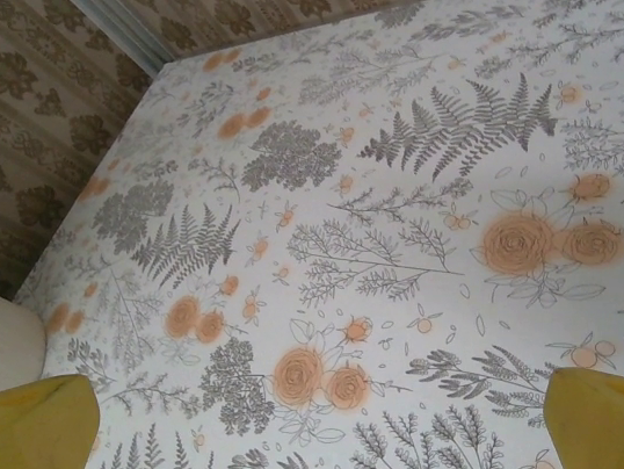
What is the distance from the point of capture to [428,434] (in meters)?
0.26

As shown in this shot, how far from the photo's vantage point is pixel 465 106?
14.24 inches

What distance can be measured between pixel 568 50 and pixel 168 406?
42.1 cm

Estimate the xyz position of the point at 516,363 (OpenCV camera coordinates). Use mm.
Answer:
(114, 72, 251)

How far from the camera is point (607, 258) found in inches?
9.92

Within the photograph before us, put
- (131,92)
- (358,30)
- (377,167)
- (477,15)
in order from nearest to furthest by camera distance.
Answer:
(377,167) < (477,15) < (358,30) < (131,92)

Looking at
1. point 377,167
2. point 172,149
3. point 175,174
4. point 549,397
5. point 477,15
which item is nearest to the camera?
point 549,397

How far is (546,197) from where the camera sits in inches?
11.33

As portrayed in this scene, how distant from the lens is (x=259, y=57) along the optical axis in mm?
592

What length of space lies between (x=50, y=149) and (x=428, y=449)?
2.289 ft

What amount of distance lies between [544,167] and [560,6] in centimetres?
16.2

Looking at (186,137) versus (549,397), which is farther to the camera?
(186,137)

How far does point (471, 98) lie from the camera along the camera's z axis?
0.36 meters

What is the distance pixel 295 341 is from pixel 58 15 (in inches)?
26.05

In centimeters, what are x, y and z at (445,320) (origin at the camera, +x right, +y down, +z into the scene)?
(8.4, 5.4, 28.5)

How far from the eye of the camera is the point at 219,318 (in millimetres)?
392

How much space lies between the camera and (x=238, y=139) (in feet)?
1.70

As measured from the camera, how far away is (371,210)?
0.36m

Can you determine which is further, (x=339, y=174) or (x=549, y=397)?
(x=339, y=174)

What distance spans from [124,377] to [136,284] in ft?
0.33

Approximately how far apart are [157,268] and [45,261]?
0.26 m

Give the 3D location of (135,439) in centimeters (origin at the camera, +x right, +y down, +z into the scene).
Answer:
(-14.5, 16.8, 37.5)
